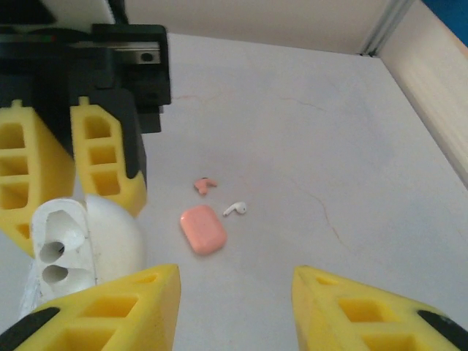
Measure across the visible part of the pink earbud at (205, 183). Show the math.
Actual size ≈ 2.5 cm
Endpoints: (197, 190), (211, 179)
Apparent size = √((211 - 197)² + (190 - 179)²) = 18 px
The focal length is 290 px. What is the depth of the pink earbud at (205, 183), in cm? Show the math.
Depth = focal length · actual size / apparent size = 290 · 2.5 / 18 = 40.3 cm
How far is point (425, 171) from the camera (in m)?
0.507
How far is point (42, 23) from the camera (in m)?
0.127
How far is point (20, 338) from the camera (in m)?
0.053
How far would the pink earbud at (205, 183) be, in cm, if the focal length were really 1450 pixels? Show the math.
Depth = focal length · actual size / apparent size = 1450 · 2.5 / 18 = 201.4 cm
